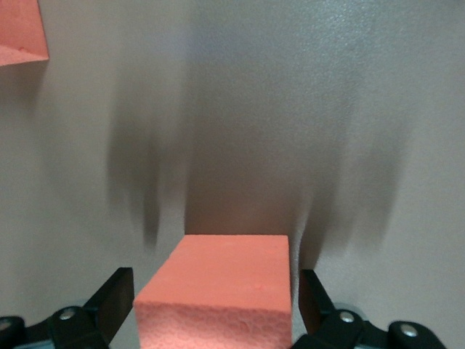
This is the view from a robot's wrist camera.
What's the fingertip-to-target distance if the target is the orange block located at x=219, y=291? Approximately 60 mm
